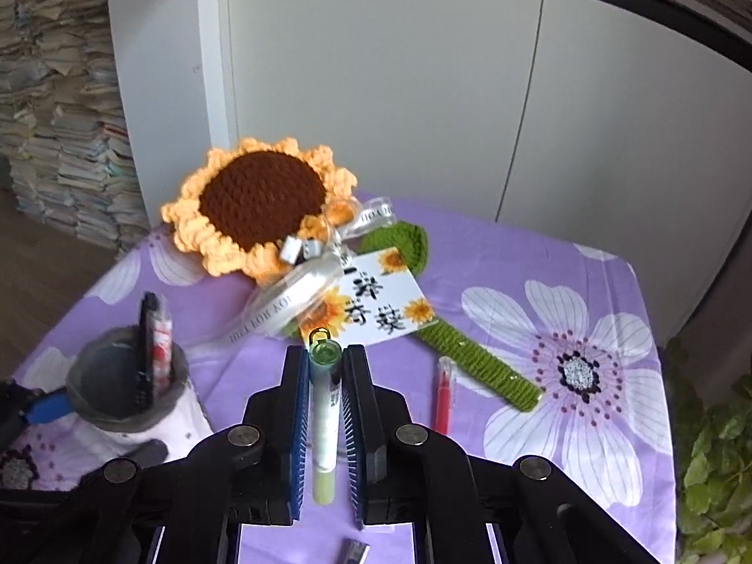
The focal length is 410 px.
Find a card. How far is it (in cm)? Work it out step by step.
Location: (379, 302)
Edges: (308, 315), (417, 284)
Apparent span = sqrt((417 - 308)^2 + (315 - 284)^2) = 113 px
True span ≈ 9.7 cm
Distance = focal length * true span / apparent span = 410 * 9.7 / 113 = 35.2 cm
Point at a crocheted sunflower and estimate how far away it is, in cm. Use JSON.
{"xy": [255, 195], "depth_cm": 38.0}
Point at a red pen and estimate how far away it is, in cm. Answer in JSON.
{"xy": [444, 391], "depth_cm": 28.9}
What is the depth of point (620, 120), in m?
0.493
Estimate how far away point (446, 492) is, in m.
0.057
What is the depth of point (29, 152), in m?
1.142
